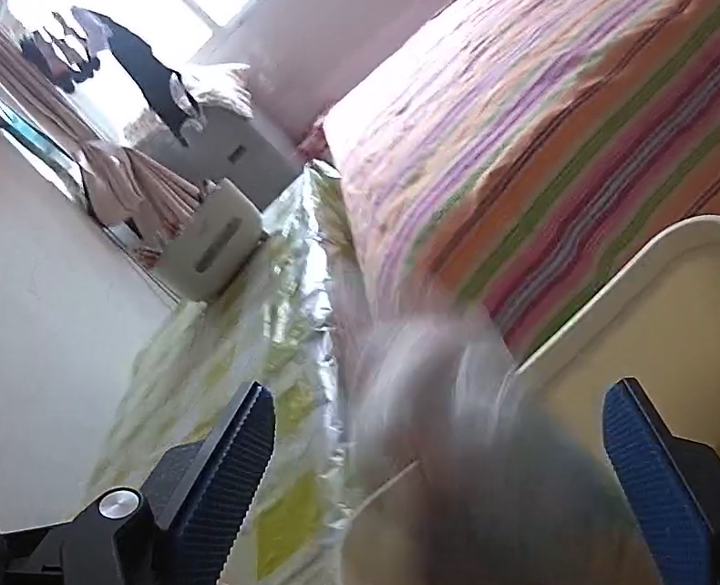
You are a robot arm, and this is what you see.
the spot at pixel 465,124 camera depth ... 0.506m
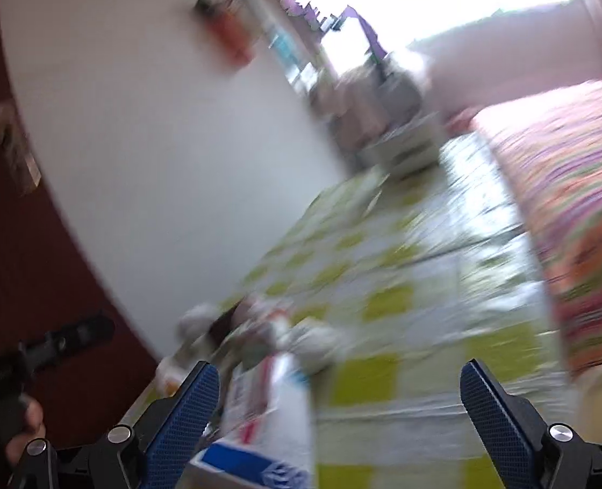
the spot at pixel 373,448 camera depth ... 0.194m
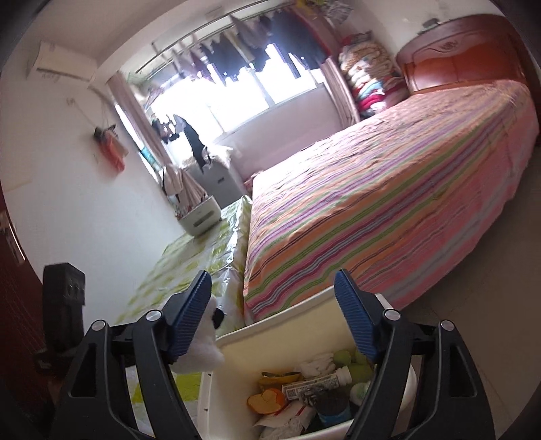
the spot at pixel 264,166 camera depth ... 2.765m
